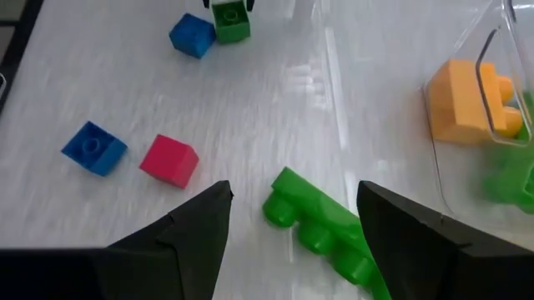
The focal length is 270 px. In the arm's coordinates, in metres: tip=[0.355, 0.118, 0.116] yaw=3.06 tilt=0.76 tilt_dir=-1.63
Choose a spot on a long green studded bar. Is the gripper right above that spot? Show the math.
Long green studded bar: pixel (321, 225)
Where the gripper would land: (285, 226)
Gap right in the image ≈ 0.025 m
Gap up in the image ≈ 0.000 m
Image right, in the arm's axes = (cos(yaw), sin(yaw)) = (cos(3.06), sin(3.06)) = (-0.997, 0.082)
Image up, in the arm's axes = (-sin(yaw), cos(yaw)) = (-0.082, -0.997)
Move = gap right · image right + gap up · image up = 0.025 · (-0.997, 0.082) + 0.000 · (-0.082, -0.997) = (-0.025, 0.002) m
Target = tip + move = (0.355, 0.118) + (-0.025, 0.002) = (0.330, 0.120) m
Length of the move = √((-0.025)² + 0.002²) = 0.025 m
Lined up (within 0.02 m)? 0.025 ≥ 0.02, so no
